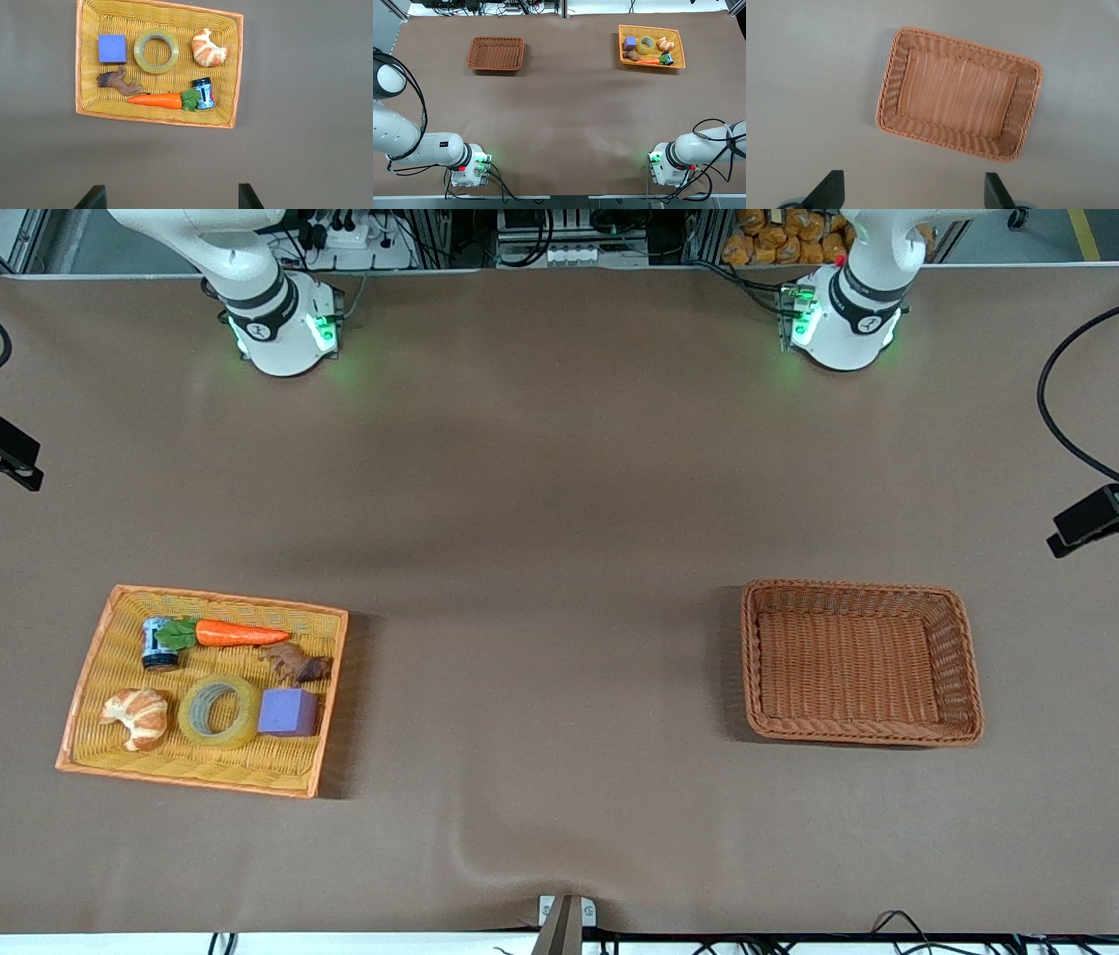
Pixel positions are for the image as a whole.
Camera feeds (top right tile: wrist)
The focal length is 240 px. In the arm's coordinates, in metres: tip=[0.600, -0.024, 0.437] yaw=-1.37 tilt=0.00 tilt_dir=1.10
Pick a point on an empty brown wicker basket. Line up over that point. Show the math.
Empty brown wicker basket: at (965, 47)
Where the gripper would land: (926, 105)
Gap right in the image ≈ 0.089 m
Gap up in the image ≈ 0.134 m
Image right, in the arm's axes = (cos(yaw), sin(yaw)) = (cos(-1.37), sin(-1.37)) = (0.199, -0.980)
Image up, in the arm's axes = (-sin(yaw), cos(yaw)) = (0.980, 0.199)
Move = gap right * image right + gap up * image up = 0.089 * (0.199, -0.980) + 0.134 * (0.980, 0.199) = (0.149, -0.061) m
Goal = tip + move = (0.600, -0.024) + (0.149, -0.061) = (0.749, -0.085) m
Length of the move = sqrt(0.149^2 + (-0.061)^2) = 0.161 m
Lined up before moving (within 0.02 m)? 0.161 >= 0.02, so no
